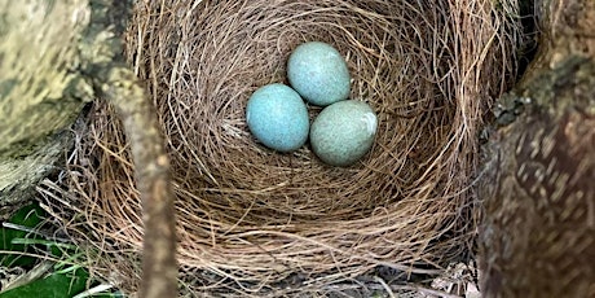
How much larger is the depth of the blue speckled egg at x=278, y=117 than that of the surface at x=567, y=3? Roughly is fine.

8 cm

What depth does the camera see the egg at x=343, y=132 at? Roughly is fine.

49 cm

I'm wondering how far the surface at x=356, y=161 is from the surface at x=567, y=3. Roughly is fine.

12 cm

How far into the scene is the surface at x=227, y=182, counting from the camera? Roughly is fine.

49 cm

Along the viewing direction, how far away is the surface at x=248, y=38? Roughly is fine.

52 cm

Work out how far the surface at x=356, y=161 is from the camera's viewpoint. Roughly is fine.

50 cm

